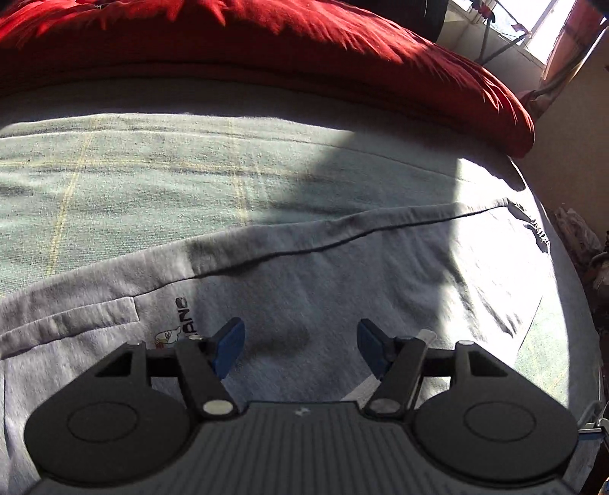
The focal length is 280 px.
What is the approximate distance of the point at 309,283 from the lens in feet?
0.701

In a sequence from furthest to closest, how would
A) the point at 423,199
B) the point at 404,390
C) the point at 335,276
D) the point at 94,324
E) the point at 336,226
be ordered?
1. the point at 423,199
2. the point at 336,226
3. the point at 335,276
4. the point at 94,324
5. the point at 404,390

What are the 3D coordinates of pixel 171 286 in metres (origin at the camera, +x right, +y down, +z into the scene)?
(-0.087, 0.020, 0.175)

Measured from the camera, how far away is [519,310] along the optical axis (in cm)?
28.9

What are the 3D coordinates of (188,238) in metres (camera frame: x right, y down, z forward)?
(-0.086, -0.014, 0.203)

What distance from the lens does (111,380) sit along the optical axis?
0.061 meters

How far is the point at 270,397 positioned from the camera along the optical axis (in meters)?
0.159

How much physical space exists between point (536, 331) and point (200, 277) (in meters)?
0.422

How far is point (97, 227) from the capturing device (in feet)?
0.580

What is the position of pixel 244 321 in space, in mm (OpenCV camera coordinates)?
(-38, 43, 181)

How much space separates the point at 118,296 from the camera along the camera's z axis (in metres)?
0.156

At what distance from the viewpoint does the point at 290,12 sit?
1.093ft

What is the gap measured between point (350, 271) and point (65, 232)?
9.29 inches

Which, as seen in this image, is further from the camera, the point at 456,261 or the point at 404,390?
the point at 456,261

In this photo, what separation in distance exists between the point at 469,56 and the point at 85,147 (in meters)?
2.689

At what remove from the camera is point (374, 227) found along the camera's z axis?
26.7 centimetres

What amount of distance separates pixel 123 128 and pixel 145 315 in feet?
0.700

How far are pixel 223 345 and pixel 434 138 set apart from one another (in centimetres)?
53.5

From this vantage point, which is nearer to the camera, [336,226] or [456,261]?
[336,226]

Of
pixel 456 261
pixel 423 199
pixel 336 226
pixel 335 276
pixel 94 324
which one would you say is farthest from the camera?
pixel 423 199

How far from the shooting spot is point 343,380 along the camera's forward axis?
0.179 meters

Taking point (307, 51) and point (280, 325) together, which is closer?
point (280, 325)

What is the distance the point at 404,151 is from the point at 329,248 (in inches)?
9.89
